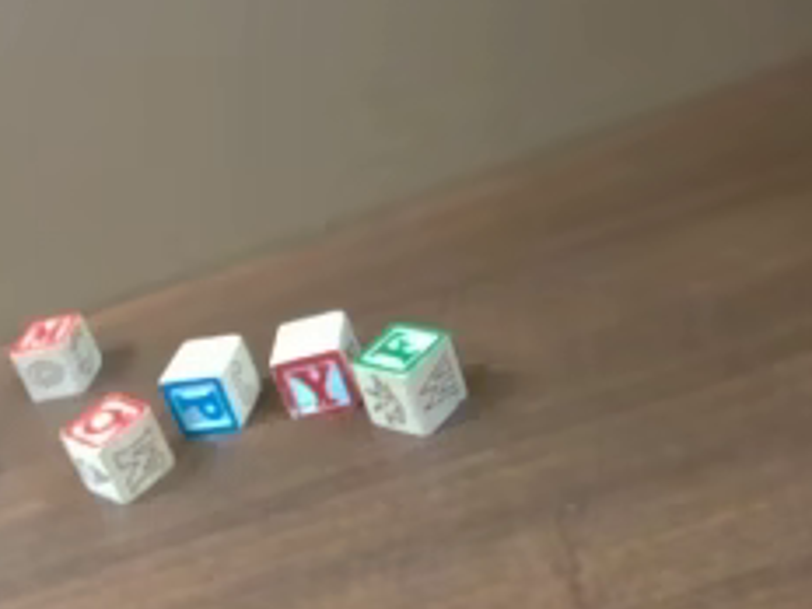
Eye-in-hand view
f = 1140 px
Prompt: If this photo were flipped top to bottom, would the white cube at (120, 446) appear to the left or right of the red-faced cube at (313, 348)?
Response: left

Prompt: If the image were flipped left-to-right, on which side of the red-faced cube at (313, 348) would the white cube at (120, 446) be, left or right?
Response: right

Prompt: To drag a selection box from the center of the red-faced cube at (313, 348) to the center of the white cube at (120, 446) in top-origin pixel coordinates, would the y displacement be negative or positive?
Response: positive

